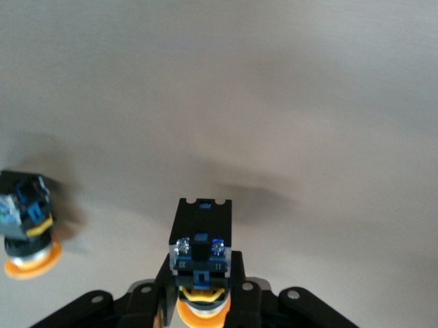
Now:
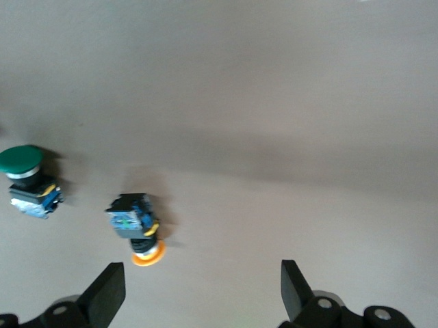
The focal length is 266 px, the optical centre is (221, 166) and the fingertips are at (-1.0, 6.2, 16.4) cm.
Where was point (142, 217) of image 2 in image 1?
[26, 208]
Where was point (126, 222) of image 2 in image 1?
[1, 212]
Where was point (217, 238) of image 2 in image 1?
[134, 250]
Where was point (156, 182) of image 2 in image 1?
[60, 162]
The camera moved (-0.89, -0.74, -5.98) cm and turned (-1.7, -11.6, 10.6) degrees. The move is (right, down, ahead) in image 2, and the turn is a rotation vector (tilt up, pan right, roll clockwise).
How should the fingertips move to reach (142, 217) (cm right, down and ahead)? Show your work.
In image 1: (26, 208)
Lens distortion: small
With the camera's turn undone = (26, 208) rotated by (1.7, 11.6, -10.6) degrees = (108, 222)
Disparity in x = 108 - 142 = -34 px
Pixels from centre = 108 - 221 = -113 px
Depth = (focal length · move right - pixels from centre · move ahead) / disparity = (266 · (-0.89) - (-113) · (-5.98)) / (-34) = (-236.74 - 675.74) / (-34) = -912.48 / (-34) = 26.8 cm
Right of the camera = (x - centre x) · depth / focal length = (142 - 221) · 26.8 / 266 = -8.0 cm
Down from the camera = (y - centre y) · depth / focal length = (217 - 166) · 26.8 / 266 = 5.1 cm
Offset = (right, down, depth) - fingertips = (-8.0, 5.1, 26.8) - (-1.0, 6.2, 16.4) = (-7.0, -1.1, 10.4) cm
Between the fingers? no
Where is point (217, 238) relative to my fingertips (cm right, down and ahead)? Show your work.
In image 1: (134, 250)
Lens distortion: small, but the point shifts too little to triangulate reliably
Depth by eye ≈ 29.4 cm
Right of the camera = (x - centre x) · depth / focal length = (217 - 221) · 29.4 / 266 = -0.4 cm
Down from the camera = (y - centre y) · depth / focal length = (238 - 166) · 29.4 / 266 = 8.0 cm
Offset = (right, down, depth) - fingertips = (-0.4, 8.0, 29.4) - (-1.0, 6.2, 16.4) = (0.6, 1.8, 13.0) cm
Between the fingers? no
